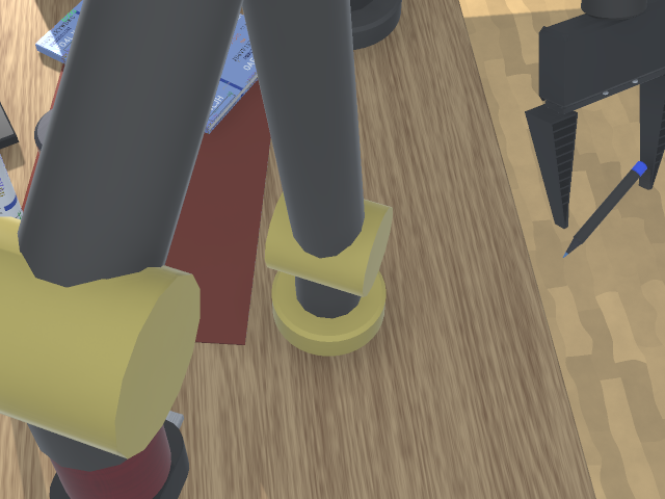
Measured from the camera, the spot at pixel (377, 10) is 120.9 cm away.
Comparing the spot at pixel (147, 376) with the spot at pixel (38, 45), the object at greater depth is the spot at pixel (38, 45).
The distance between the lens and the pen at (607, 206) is 95.8 cm.
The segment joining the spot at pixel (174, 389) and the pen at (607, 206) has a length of 58.5 cm.
